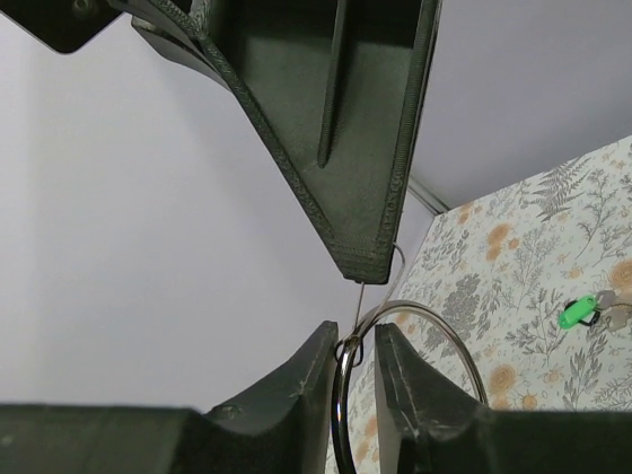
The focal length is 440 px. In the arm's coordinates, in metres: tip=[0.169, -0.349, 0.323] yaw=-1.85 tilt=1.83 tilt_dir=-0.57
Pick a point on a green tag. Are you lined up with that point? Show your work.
Green tag: at (585, 305)
Where the gripper would land if it went straight down: below the picture
Offset right in the picture ≈ 0.049 m
Offset up in the picture ≈ 0.283 m
Picture right, in the arm's axes = (cos(yaw), sin(yaw)) = (cos(-1.85), sin(-1.85)) = (-0.276, -0.961)
Picture up, in the arm's axes = (-sin(yaw), cos(yaw)) = (0.961, -0.276)
Move = offset right · picture right + offset up · picture up = 0.049 · (-0.276, -0.961) + 0.283 · (0.961, -0.276) = (0.258, -0.125) m
New position = tip + move = (0.169, -0.349) + (0.258, -0.125) = (0.427, -0.474) m
Length of the move = √(0.258² + (-0.125)²) = 0.287 m
Lined up (within 0.02 m)? 0.287 ≥ 0.02, so no
